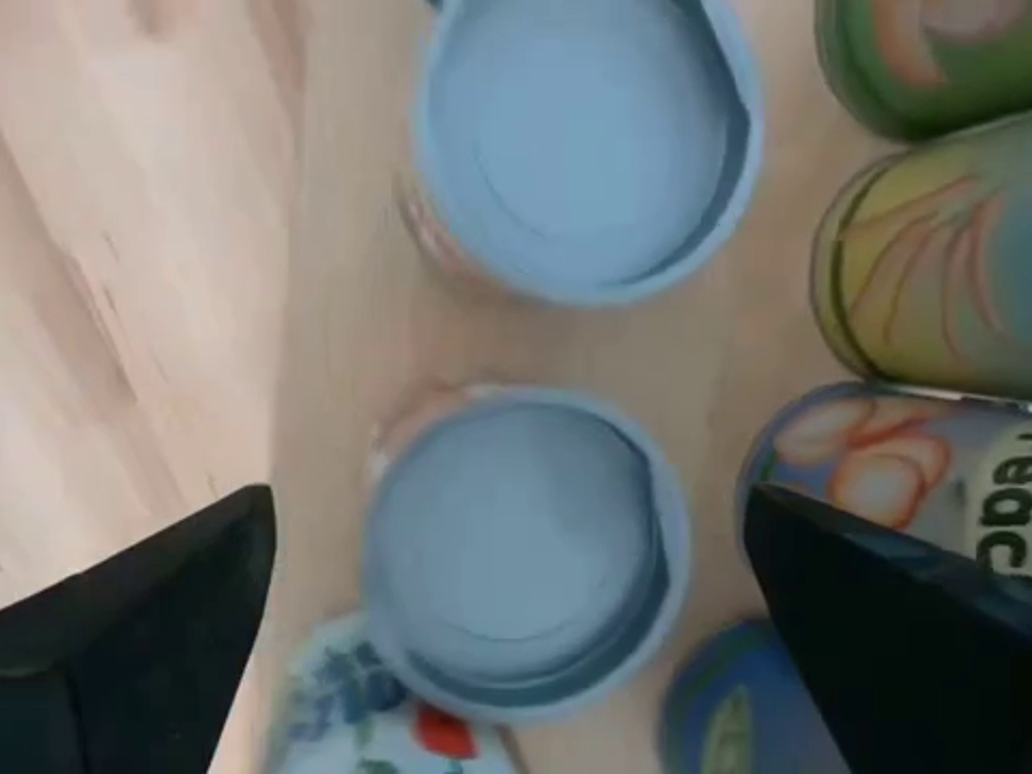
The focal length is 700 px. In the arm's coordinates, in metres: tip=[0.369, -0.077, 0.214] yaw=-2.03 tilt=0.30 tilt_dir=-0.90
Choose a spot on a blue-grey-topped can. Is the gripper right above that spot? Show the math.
Blue-grey-topped can: pixel (512, 547)
Spot straight below the gripper: (499, 483)
Error right in the image ≈ 0.003 m
Error up in the image ≈ -0.012 m
Image right, in the arm's axes = (cos(yaw), sin(yaw)) = (cos(-2.03), sin(-2.03)) = (-0.443, -0.896)
Image up, in the arm's axes = (-sin(yaw), cos(yaw)) = (0.896, -0.443)
Move = error right · image right + error up · image up = 0.003 · (-0.443, -0.896) + (-0.012) · (0.896, -0.443) = (-0.012, 0.003) m
New position = tip + move = (0.369, -0.077) + (-0.012, 0.003) = (0.357, -0.074) m
Distance to move = √((-0.012)² + 0.003²) = 0.012 m
Lined up (within 0.02 m)? 0.012 < 0.02, so yes
